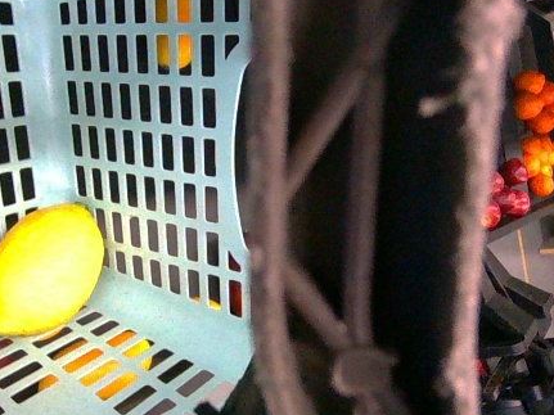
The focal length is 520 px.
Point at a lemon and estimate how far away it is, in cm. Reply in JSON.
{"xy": [41, 271], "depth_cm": 29.8}
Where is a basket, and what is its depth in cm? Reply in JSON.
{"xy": [25, 79], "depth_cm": 31.8}
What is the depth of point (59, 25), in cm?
31.2
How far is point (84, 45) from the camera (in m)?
0.306
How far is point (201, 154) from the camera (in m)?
0.282
